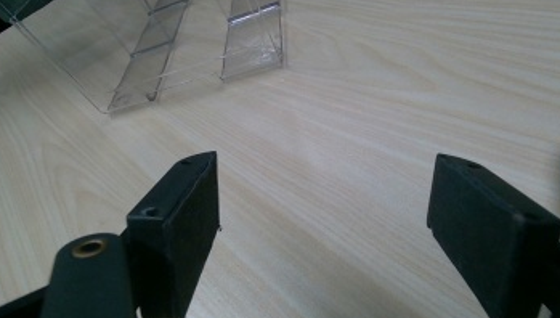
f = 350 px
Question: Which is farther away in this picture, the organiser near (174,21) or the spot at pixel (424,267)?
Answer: That would be the organiser near (174,21).

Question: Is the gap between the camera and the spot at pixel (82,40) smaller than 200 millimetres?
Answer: nope

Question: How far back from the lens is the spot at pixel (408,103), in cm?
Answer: About 18.3 centimetres from the camera.

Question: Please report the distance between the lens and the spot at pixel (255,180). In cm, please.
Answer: Roughly 18.4 centimetres.

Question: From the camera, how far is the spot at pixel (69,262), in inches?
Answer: 2.4 inches from the camera.

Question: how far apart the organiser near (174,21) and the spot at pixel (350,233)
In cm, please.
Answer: Looks like 29.2 centimetres.

